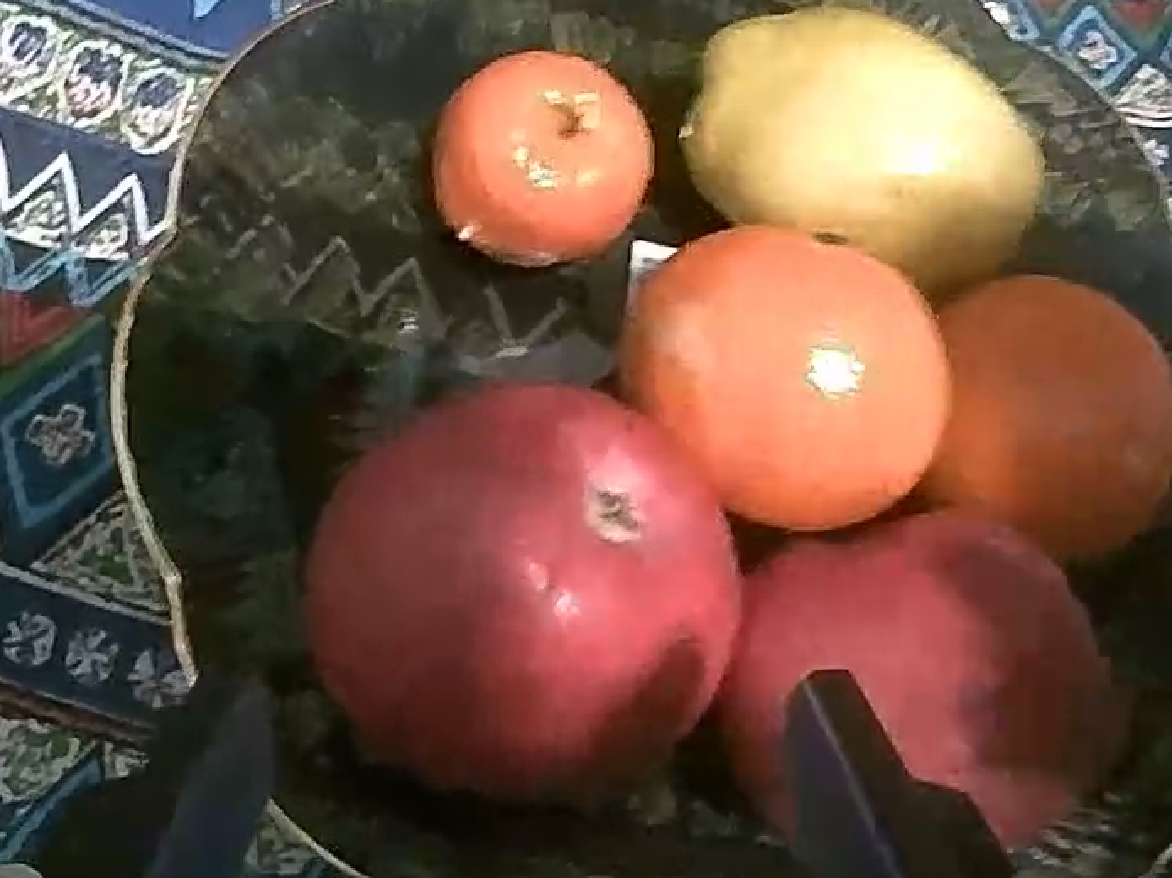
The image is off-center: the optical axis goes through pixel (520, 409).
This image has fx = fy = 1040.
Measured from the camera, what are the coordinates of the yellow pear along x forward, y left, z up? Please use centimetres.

[19.6, -7.0, 5.6]

